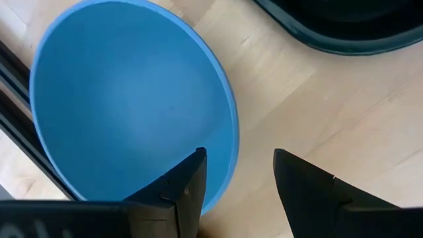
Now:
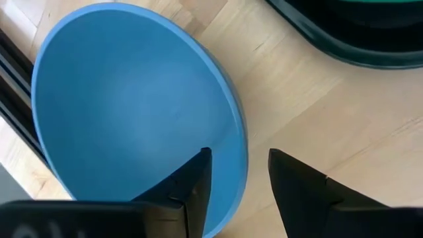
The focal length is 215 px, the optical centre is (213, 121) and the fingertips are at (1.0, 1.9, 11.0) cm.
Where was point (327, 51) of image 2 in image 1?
[305, 42]
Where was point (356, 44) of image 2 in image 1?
[329, 35]
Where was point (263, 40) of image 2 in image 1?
[249, 33]
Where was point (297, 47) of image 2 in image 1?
[278, 38]
